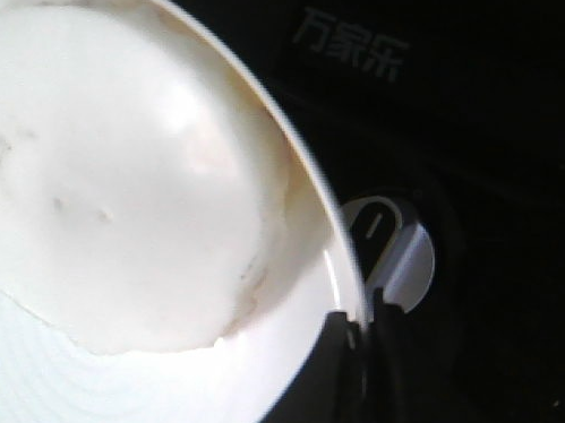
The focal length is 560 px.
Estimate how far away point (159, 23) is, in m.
0.11
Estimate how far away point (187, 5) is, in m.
0.23
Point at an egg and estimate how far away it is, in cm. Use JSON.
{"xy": [140, 156], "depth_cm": 11.5}
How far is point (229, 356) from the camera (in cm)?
13.7
